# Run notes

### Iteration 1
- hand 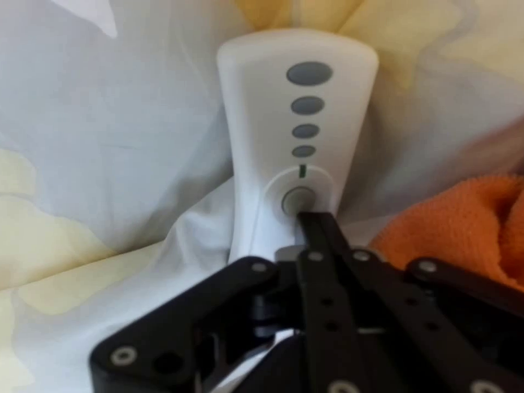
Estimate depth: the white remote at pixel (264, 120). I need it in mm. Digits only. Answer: 148
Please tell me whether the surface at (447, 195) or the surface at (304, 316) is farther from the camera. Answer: surface at (447, 195)
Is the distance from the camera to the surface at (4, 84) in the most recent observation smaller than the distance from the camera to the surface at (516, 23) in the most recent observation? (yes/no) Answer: No.
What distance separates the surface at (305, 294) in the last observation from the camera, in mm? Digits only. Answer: 100

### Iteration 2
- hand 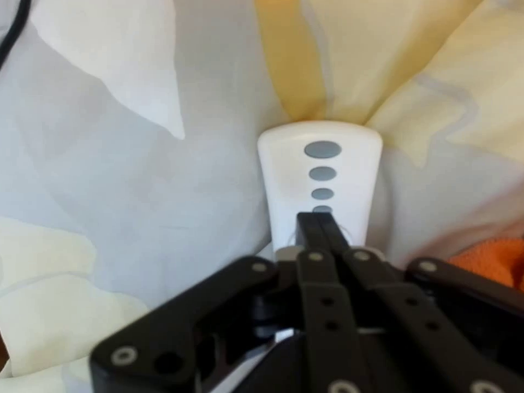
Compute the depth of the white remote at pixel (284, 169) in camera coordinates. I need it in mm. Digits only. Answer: 191
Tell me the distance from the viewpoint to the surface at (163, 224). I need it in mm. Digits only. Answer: 233
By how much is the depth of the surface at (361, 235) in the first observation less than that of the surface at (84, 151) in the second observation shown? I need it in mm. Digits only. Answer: 33
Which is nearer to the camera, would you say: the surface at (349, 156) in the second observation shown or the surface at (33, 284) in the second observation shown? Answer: surface at (349, 156) in the second observation shown
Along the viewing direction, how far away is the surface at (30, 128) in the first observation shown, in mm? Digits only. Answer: 204
